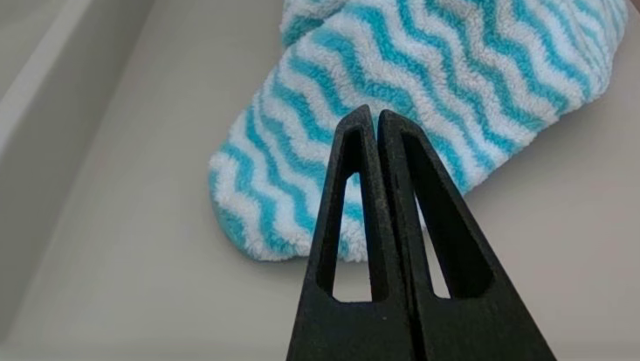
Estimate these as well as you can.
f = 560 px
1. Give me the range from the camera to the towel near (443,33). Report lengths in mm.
~245 mm
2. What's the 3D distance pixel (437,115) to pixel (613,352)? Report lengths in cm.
~12.3 cm
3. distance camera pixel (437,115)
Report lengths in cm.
~25.4 cm
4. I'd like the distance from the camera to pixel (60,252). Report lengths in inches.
~10.9 in
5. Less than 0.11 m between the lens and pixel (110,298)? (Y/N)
N
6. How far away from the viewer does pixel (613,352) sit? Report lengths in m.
~0.233 m
